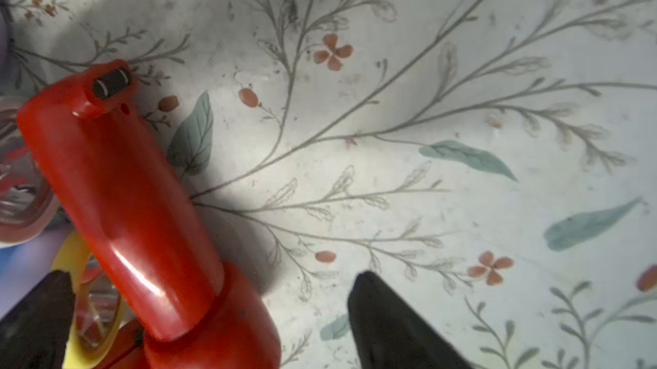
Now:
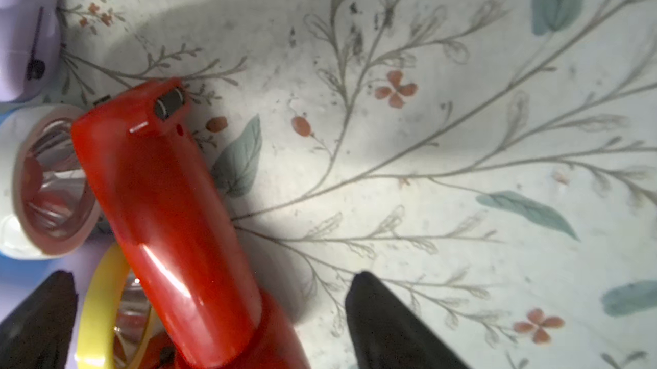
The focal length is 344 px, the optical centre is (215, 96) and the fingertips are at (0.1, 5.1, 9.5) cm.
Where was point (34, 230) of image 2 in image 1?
out of view
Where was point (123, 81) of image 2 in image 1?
[72, 69]
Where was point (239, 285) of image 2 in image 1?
[200, 258]
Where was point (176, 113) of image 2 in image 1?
[119, 92]
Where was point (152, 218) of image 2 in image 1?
[105, 198]
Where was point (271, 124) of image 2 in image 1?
[220, 98]
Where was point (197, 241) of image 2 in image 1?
[153, 218]
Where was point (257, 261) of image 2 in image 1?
[221, 235]
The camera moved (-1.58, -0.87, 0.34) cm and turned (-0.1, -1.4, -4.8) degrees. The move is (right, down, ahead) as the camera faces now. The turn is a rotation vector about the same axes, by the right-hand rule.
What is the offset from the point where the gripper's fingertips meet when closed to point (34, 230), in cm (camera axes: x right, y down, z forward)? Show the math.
Same point in image 1: out of view, so can't triangulate
Estimated depth ≈ 10.4 cm
Right of the camera ≈ -5.5 cm
Down from the camera ≈ 3.8 cm
From the fingertips = (right, down, depth) − fingertips = (-5.5, 3.8, 10.4) − (0.1, 5.1, 9.5) = (-5.6, -1.3, 0.9) cm
Between the fingers? no
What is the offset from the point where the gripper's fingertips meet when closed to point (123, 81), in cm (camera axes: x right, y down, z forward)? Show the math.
Same point in image 1: (72, 69)
Lens distortion: small
With the camera's turn undone = (72, 69) rotated by (0.1, 1.4, 4.8) degrees = (84, 57)
Parallax in x = 84 − 123 = -39 px
Pixels from centre = 84 − 215 = -131 px
Depth = (focal length × move right − pixels from centre × move ahead) / parallax = (344 × (-1.58) − (-131) × 0.34) / (-39) = (-543.52 − (-44.54)) / (-39) = -498.98 / (-39) = 12.8 cm
Right of the camera = (x − centre x) × depth / focal length = (123 − 215) × 12.8 / 344 = -3.4 cm
Down from the camera = (y − centre y) × depth / focal length = (81 − 96) × 12.8 / 344 = -0.6 cm
From the fingertips = (right, down, depth) − fingertips = (-3.4, -0.6, 12.8) − (0.1, 5.1, 9.5) = (-3.5, -5.7, 3.3) cm
Between the fingers? no
